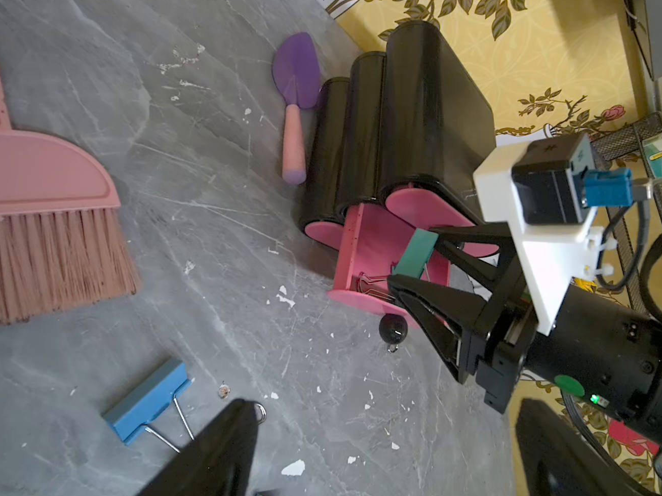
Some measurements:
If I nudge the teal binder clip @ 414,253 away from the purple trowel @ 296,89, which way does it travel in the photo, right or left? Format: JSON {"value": "right"}
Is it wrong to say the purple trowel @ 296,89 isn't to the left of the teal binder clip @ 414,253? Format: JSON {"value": "yes"}
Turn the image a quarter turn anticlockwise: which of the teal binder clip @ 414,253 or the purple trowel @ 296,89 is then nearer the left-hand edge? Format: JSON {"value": "the purple trowel"}
